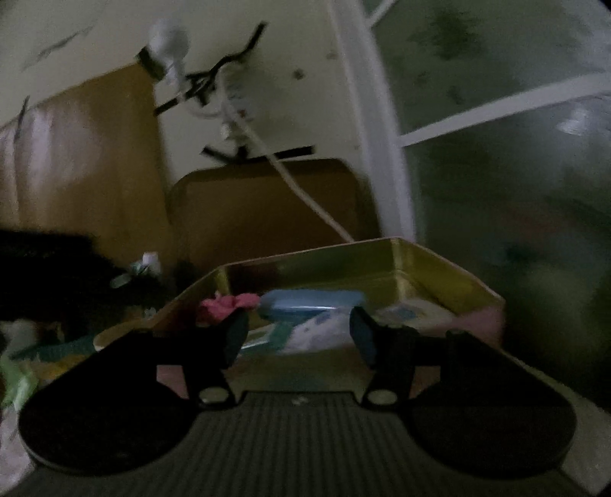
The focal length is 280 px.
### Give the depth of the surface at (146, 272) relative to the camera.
16.1 inches

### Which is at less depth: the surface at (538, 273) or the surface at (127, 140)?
The surface at (538, 273)

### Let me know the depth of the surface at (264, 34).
20.7 inches

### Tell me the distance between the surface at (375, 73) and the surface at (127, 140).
20.5 inches

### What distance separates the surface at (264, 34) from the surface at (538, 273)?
28.0 inches

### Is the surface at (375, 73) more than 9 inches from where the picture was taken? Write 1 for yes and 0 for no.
1

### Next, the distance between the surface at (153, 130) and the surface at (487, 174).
23.1 inches

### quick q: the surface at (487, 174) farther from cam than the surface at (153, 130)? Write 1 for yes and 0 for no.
0

